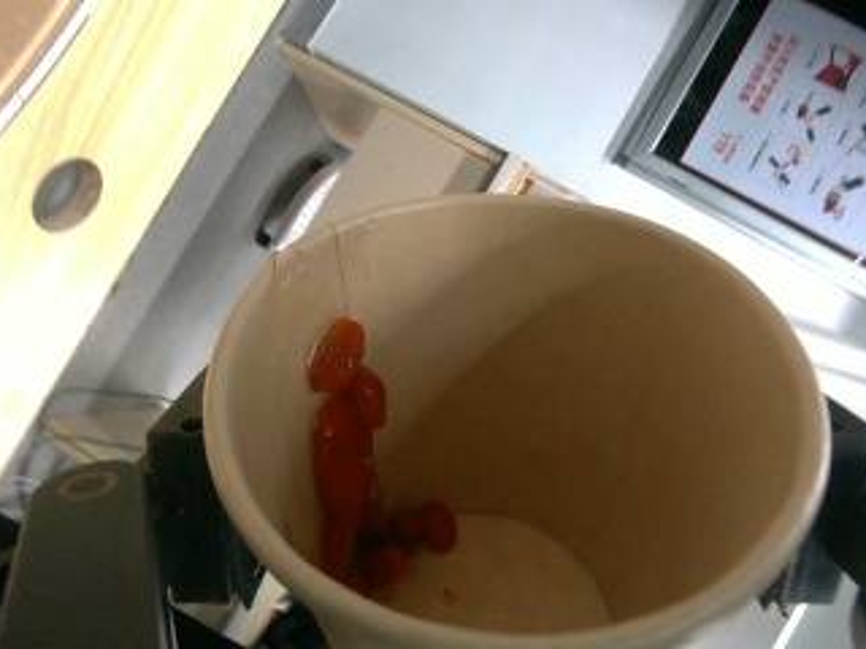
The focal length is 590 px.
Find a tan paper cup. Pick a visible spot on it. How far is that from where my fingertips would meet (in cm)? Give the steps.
Where the fingertips would meet: pixel (477, 358), depth ≈ 11.2 cm
Tan paper cup: pixel (591, 363), depth ≈ 11.2 cm
Forward = object depth − fingertip depth = 11.2 − 11.2 = 0.0 cm
Right of the fingertips ≈ 2.2 cm
Down from the fingertips ≈ 0.1 cm
Distance = √(forward² + right² + down²) = √(0.0² + 2.2² + 0.1²) = 2.2 cm
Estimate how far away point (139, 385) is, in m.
1.824
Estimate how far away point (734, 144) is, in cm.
140.0
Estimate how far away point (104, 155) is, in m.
0.361
